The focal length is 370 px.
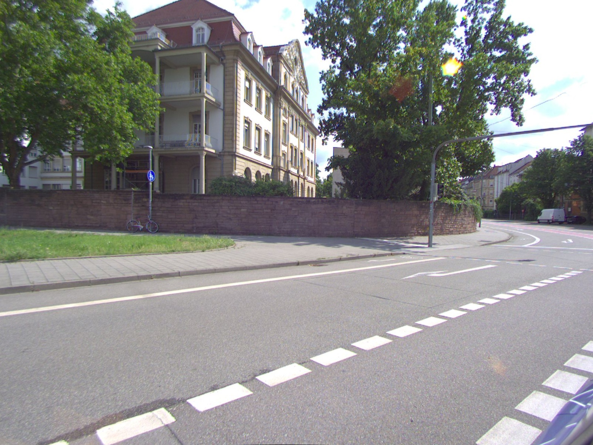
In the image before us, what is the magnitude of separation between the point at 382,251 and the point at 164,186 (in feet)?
84.5

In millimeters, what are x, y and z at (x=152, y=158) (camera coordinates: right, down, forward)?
(-13792, -5841, 34645)

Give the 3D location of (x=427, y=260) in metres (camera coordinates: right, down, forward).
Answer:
(4.67, 1.29, 13.30)

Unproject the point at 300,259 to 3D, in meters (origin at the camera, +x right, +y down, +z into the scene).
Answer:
(0.12, 1.16, 12.10)

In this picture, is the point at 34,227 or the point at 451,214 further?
the point at 451,214

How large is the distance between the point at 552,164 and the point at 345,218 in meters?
76.4

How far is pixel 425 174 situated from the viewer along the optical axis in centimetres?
2387

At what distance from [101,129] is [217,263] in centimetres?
1517

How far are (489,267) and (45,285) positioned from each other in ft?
38.5

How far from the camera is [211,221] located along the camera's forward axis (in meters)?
20.8

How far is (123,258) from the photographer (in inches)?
414

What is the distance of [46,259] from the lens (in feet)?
31.6

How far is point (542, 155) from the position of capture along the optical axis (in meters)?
79.7

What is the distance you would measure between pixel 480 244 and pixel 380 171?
6866mm

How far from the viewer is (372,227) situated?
916 inches

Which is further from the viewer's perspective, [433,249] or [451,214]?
[451,214]

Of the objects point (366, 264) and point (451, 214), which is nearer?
point (366, 264)

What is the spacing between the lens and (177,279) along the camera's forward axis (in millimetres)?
8529

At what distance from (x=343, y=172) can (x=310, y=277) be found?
15616 mm

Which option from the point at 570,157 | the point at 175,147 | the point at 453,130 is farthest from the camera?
the point at 570,157

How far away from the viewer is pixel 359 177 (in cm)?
2232

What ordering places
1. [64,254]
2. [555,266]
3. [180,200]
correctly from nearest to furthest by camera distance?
1. [64,254]
2. [555,266]
3. [180,200]

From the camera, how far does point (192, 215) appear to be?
2068 cm
